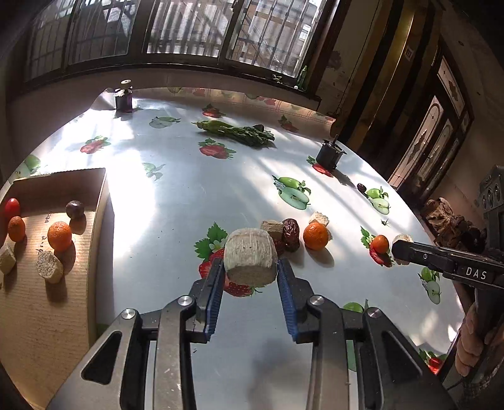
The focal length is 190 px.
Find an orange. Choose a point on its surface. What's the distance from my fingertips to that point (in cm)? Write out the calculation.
Where the fingertips would meet: pixel (250, 263), depth ≈ 13.1 cm
Orange: pixel (315, 235), depth ≈ 23.6 cm
Ahead = object depth − fingertip depth = 23.6 − 13.1 = 10.5 cm
Right of the fingertips ≈ 8.2 cm
Down from the fingertips ≈ -0.5 cm
Straight-line distance = √(ahead² + right² + down²) = √(10.5² + 8.2² + (-0.5)²) = 13.3 cm
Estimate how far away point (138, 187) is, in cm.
24.4
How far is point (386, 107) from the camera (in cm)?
99.0
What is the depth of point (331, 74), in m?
1.103
